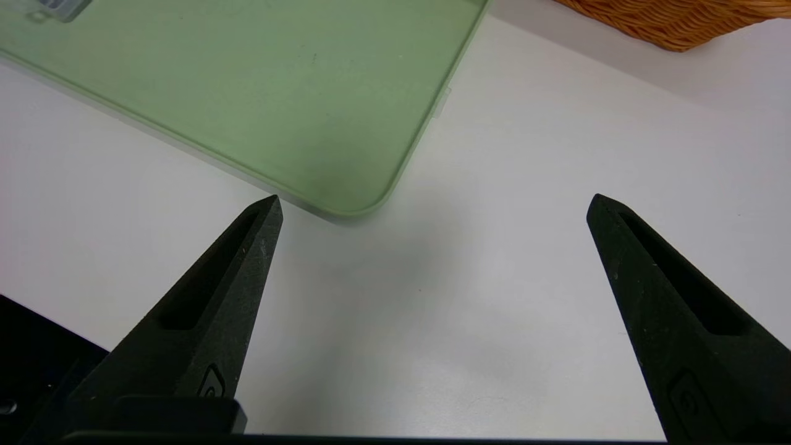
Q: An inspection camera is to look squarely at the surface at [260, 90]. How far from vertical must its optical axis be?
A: about 1 degree
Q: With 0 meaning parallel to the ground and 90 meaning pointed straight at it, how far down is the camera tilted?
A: about 73 degrees
